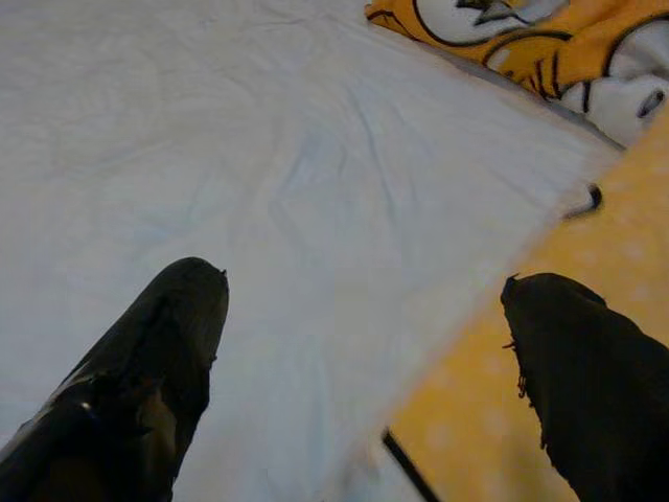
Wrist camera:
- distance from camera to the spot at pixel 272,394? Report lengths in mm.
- Close to 234mm.
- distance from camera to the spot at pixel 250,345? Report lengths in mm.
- Close to 252mm.
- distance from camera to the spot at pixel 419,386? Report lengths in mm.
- Close to 217mm.
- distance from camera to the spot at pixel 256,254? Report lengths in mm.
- Close to 299mm.
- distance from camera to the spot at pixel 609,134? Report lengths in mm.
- Close to 338mm.
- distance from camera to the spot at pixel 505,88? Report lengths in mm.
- Close to 427mm.
